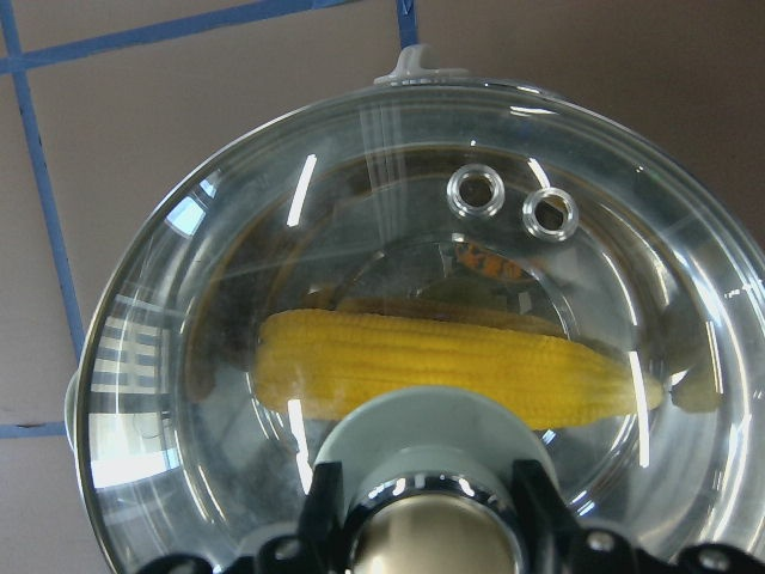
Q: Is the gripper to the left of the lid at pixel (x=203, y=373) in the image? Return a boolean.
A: false
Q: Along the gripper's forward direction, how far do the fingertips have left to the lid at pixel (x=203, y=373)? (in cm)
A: 7.0
